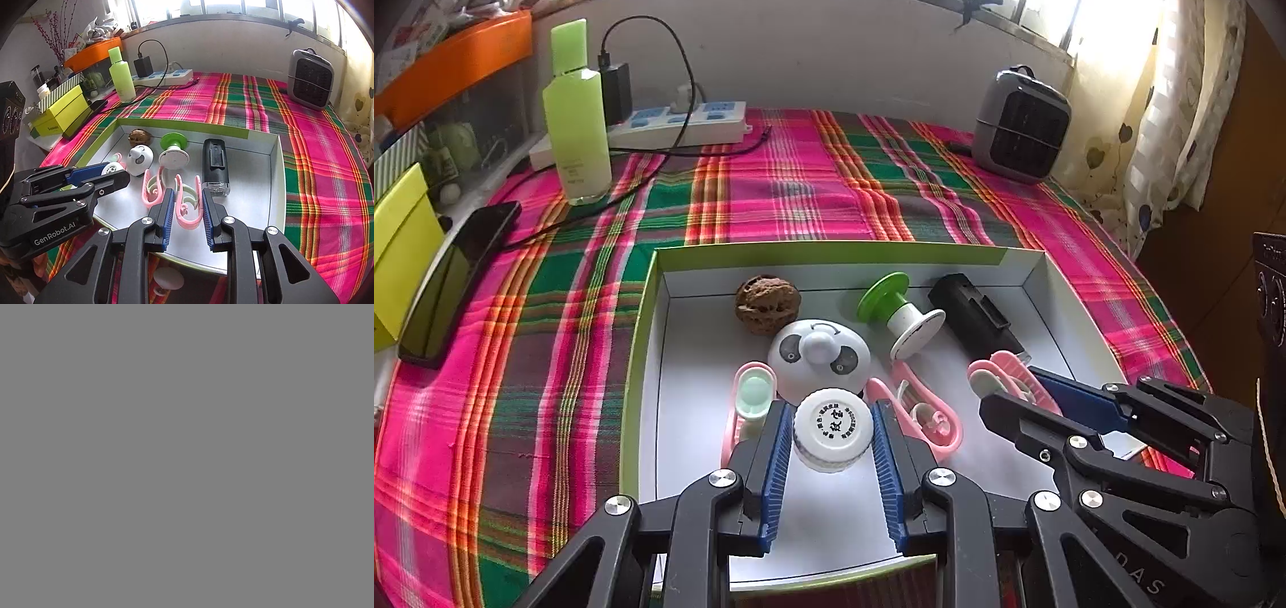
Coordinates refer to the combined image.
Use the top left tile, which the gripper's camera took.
Does the black flashlight at <215, 166> sit beyond the 0.07m mark from the camera? Write 1 for yes and 0 for no.
1
How much more depth does point <88, 90> have than point <298, 102> (m)?
The depth offset of point <88, 90> relative to point <298, 102> is 0.225m.
Can you tell how far point <92, 55> is from the camera (m)?
The estimated depth of point <92, 55> from the camera is 0.340m.
Point <287, 145> is how far from the camera (m)?
The z-distance from the camera to point <287, 145> is 0.173m.
Which is the more distant of point <253, 139> and point <202, 100>?
Of point <253, 139> and point <202, 100>, the more distant from the viewpoint is point <202, 100>.
What's the camera's distance to point <263, 155> (m)?
The camera is separated from point <263, 155> by 0.165m.
Measure the black flashlight at <215, 166> to point <287, 145>, straight line. (in m)
In the real scene, the black flashlight at <215, 166> and point <287, 145> are separated by 0.127m, point to point.
Judging from the image, how far is point <298, 102> from point <253, 139> (m)?
A string stretched from point <298, 102> to point <253, 139> would measure 0.226m.
